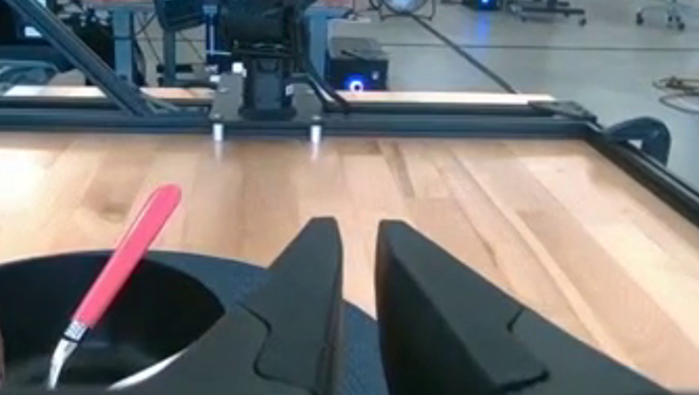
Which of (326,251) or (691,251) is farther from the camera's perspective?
(691,251)

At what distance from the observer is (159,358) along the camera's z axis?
37.5 cm

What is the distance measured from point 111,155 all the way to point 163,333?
33.8 cm

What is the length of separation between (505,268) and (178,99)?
478 millimetres

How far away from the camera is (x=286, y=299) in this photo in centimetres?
7.7

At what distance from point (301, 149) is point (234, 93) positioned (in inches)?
4.81

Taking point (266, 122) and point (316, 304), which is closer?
point (316, 304)

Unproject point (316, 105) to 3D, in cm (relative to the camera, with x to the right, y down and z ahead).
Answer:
(-4.0, -10.7, 78.5)

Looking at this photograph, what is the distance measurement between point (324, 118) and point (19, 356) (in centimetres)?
45.3

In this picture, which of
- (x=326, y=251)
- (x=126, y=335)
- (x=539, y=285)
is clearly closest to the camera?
(x=326, y=251)

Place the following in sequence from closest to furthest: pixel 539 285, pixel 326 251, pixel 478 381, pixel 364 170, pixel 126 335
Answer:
pixel 478 381
pixel 326 251
pixel 126 335
pixel 539 285
pixel 364 170

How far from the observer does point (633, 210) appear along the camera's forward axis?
0.611 meters

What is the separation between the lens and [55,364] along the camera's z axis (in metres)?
0.343

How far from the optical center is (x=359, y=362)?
0.394 m

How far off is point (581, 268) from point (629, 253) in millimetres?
51

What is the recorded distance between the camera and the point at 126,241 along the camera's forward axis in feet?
1.189

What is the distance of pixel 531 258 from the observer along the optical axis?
524mm

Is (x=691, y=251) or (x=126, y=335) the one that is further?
(x=691, y=251)

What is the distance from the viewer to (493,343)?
0.227 feet

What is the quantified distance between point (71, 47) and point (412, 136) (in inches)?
15.33

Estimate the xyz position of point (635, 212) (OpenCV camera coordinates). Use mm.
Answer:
(246, 11, 611)

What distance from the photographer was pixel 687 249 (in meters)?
0.549

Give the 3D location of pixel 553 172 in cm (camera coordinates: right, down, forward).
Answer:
(20.0, -2.6, 68.7)
